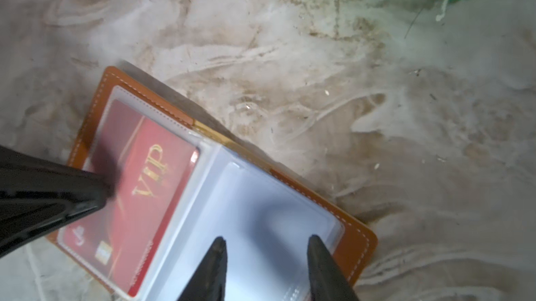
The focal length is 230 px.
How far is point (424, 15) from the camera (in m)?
0.106
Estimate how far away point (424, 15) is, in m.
0.106
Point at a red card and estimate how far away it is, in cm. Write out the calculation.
Pixel: (141, 156)
Edge pixels: (93, 267), (157, 124)
Size in pixels = sqrt((157 - 93)^2 + (267 - 124)^2) = 157 px
Physical size: about 8.3 cm
Depth = focal length * physical size / size in pixels = 230 * 8.3 / 157 = 12.2 cm
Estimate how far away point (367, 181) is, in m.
0.110
